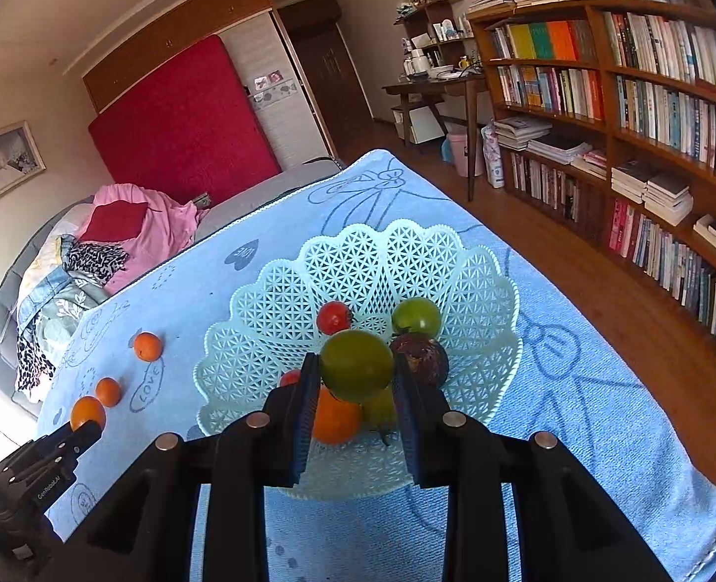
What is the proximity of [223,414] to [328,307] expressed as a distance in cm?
11.7

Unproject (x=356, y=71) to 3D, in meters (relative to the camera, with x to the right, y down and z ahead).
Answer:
(-0.004, -3.832, 4.354)

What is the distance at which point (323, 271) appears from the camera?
27.2 centimetres

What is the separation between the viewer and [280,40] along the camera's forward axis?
2396mm

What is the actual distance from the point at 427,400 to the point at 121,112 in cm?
378.6

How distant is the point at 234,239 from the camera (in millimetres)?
498

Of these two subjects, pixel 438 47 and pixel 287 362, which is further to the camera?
pixel 438 47

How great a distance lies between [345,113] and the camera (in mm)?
4792

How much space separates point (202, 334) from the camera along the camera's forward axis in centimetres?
32.7

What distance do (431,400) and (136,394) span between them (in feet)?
1.201

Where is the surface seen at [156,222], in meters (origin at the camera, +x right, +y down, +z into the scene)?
(-1.275, -0.433, 1.599)

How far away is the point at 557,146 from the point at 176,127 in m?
3.219

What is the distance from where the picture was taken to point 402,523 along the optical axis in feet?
0.430

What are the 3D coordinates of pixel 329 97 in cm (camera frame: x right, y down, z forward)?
(-47.6, -336.6, 454.7)

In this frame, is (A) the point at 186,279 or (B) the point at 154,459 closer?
(B) the point at 154,459

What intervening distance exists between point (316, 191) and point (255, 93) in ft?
10.182

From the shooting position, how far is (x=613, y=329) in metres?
0.809

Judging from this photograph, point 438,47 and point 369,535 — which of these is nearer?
point 369,535

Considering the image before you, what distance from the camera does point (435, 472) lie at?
0.206 ft

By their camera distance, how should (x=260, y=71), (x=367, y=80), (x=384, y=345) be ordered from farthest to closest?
(x=367, y=80)
(x=260, y=71)
(x=384, y=345)

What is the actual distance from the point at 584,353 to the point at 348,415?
6.51 inches

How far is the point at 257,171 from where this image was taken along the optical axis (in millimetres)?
2826

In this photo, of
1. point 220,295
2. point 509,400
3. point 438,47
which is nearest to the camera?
point 509,400
